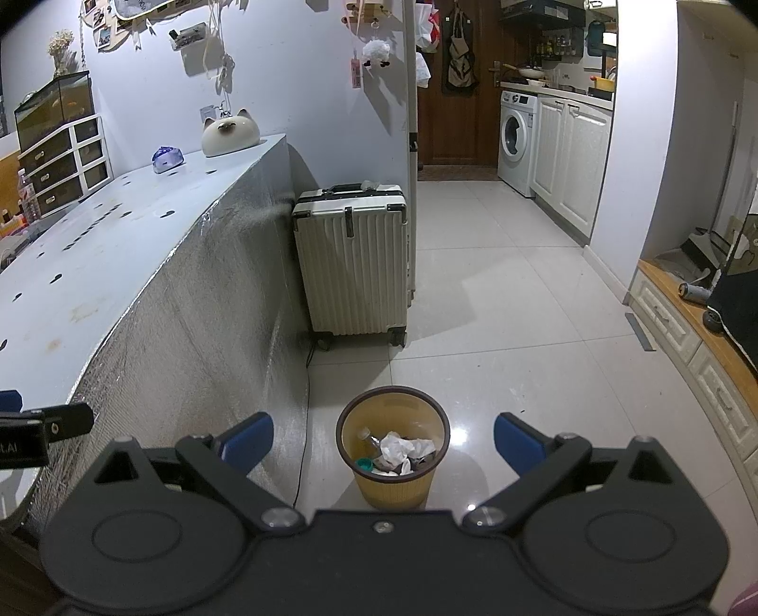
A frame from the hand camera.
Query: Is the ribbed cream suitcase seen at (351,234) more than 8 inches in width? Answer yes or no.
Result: Yes.
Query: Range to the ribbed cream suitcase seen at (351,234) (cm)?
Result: About 102.2 centimeters.
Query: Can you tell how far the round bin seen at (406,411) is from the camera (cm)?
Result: About 86.4 centimeters.
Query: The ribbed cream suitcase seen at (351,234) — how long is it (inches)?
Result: About 20.6 inches.
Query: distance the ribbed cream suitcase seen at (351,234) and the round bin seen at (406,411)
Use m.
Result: About 0.536 meters.
